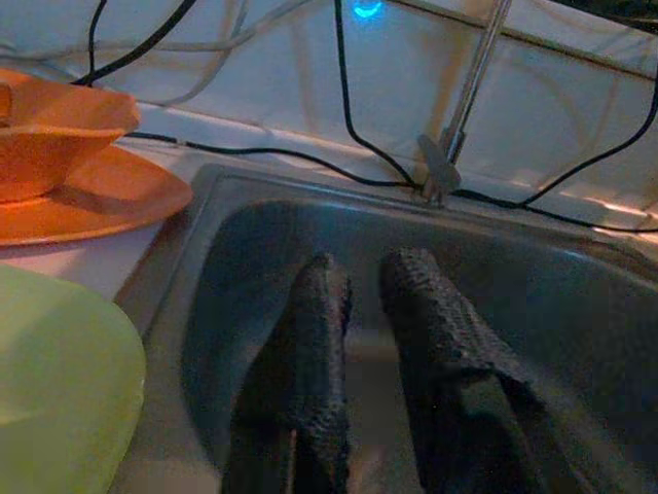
<question>How far off is the point at <50, 39> from whoever took this picture in cm? A rough figure will do.</question>
<answer>Measured from the camera, the point at <50, 39> is 39 cm away.</answer>
<question>The point at <89, 118> or the point at <400, 136>: which one is farther away from the camera?</question>
<answer>Comparing the point at <400, 136> and the point at <89, 118>, the more distant object is the point at <400, 136>.</answer>
<question>Tell me how far into the scene the point at <381, 168> sits, measured from the camera. (in cm) A rough figure will do.</question>
<answer>The point at <381, 168> has a depth from the camera of 50 cm.</answer>
